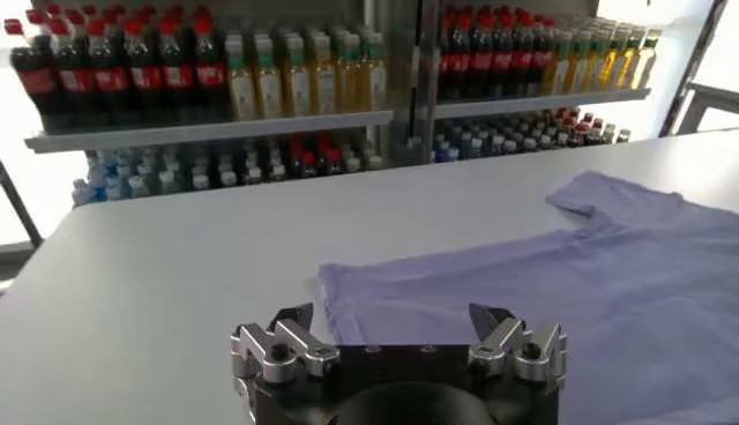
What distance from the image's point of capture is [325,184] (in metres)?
0.545

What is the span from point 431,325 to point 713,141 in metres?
0.776

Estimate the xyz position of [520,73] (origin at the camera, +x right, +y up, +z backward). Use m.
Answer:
(0.468, 0.452, -1.179)

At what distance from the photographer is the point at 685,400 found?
278mm

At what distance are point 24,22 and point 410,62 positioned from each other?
0.874m

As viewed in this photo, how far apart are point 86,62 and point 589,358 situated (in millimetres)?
1073

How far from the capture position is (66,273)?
14.83 inches

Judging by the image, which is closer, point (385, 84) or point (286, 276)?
point (286, 276)

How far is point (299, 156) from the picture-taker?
1.107 meters

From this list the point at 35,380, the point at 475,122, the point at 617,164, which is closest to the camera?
the point at 35,380

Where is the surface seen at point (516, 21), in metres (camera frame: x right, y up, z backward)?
(0.451, 0.604, -1.159)

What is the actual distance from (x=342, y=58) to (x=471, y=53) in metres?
0.388

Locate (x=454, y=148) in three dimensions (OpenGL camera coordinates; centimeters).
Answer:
(27.6, 22.9, -124.1)

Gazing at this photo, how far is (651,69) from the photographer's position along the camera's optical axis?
1.316 meters

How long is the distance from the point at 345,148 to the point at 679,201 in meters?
0.891

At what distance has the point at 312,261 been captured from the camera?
0.402 m

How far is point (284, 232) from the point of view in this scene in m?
0.445

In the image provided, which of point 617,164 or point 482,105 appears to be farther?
point 482,105

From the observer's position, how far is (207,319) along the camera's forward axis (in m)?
0.333

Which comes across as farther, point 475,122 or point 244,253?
point 475,122

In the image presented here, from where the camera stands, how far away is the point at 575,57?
47.75 inches

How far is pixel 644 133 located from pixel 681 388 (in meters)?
2.215

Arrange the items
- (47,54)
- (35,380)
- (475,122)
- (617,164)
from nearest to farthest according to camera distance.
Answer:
1. (35,380)
2. (617,164)
3. (47,54)
4. (475,122)
